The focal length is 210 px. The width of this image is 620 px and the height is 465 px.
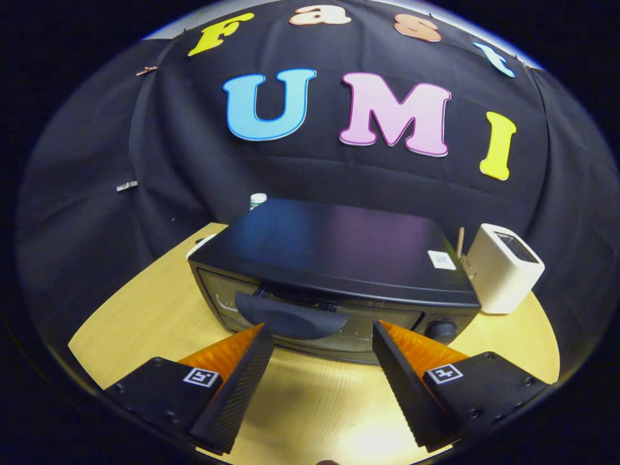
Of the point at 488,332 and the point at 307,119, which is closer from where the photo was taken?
the point at 488,332

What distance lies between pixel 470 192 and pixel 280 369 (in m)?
0.877

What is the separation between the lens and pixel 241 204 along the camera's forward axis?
2.755 ft

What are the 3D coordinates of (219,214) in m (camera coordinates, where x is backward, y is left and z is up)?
(-0.835, 0.383, 0.088)

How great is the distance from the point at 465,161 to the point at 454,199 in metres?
0.179

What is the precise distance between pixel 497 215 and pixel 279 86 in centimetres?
106.0

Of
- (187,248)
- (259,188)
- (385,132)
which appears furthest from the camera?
(259,188)

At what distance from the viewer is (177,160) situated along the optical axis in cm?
68.9

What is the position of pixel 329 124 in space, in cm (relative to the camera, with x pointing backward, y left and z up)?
(-63.5, -5.8, 42.2)

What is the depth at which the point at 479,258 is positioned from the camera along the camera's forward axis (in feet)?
1.310

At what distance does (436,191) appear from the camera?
0.670 m

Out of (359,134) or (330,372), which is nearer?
(330,372)

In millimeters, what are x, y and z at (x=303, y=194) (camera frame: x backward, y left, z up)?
(-773, 26, 161)

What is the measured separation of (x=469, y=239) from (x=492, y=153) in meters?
0.441

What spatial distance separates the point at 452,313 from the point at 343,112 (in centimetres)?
71.8

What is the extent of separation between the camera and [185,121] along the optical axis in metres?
0.614

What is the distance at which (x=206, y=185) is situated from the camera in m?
0.763

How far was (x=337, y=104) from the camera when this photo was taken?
591mm

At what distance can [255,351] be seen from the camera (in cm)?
10.3

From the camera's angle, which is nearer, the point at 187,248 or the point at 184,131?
the point at 187,248

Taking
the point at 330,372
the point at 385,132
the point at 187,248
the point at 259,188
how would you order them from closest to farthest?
the point at 330,372 → the point at 187,248 → the point at 385,132 → the point at 259,188

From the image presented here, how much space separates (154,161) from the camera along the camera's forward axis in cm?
64.4

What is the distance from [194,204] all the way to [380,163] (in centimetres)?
76.6
